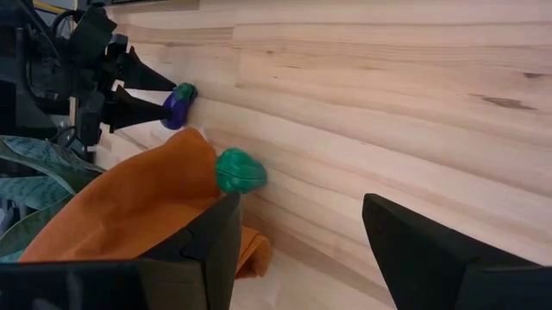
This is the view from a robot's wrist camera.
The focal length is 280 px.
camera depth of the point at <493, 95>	19.2 centimeters
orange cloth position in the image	<139, 202>
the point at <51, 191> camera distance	27.1 centimeters
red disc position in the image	red disc not found
